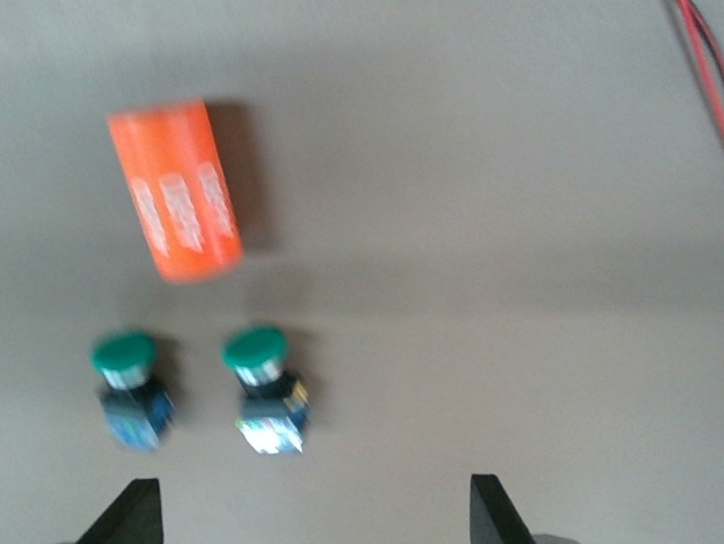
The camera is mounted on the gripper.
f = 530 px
**What's the z-distance of point (264, 230) from the camera (centimetres)? A rough figure will do. Tell me briefly.**
30 centimetres, roughly.

**does point (130, 34) sit closer to the lens than point (604, 429) does
(Y/N)**
Y

**How far away from the viewer does point (310, 233) sit (centimetres)? A rough figure will do. Tell me briefly.**
Looks like 29 centimetres.

**Estimate how far from the lens point (251, 297) is. (Unit: centimetres) A rough figure will do. Tell me briefly.**
Its depth is about 32 centimetres.

